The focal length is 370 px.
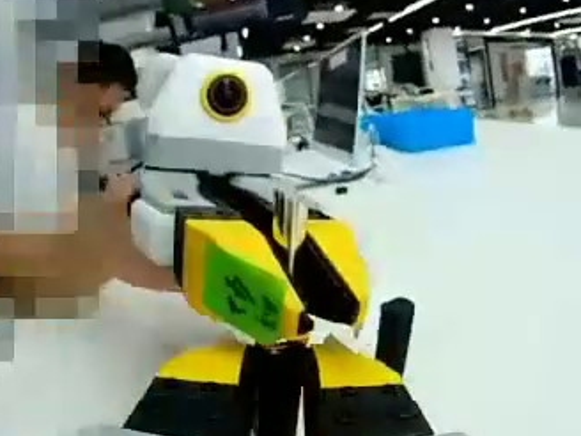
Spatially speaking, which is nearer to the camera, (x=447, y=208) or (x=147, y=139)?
(x=147, y=139)

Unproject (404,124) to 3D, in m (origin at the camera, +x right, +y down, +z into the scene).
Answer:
(0.273, -0.216, 0.840)

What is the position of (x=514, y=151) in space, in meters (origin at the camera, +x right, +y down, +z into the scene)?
(0.497, -0.132, 0.712)

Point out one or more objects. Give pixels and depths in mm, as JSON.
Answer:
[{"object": "blue bin", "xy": [426, 128], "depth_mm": 818}, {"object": "dark cap", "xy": [277, 394], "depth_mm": 110}]

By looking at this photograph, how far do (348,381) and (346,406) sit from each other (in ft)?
0.03

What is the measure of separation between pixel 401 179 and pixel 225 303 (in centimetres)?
55.9

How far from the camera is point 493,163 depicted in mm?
634

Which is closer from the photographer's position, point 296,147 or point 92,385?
point 92,385

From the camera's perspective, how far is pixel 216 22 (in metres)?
1.45

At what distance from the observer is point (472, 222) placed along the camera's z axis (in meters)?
0.39

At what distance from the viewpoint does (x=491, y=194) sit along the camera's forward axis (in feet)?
1.53

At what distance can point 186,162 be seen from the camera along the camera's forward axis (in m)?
0.19

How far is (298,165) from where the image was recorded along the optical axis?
2.606 feet

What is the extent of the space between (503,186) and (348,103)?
0.34 meters

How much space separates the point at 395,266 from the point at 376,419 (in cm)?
26.4

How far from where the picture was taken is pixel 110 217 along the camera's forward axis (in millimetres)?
198

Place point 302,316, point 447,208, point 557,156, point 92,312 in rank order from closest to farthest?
point 302,316 → point 92,312 → point 447,208 → point 557,156

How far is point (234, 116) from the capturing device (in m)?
0.19
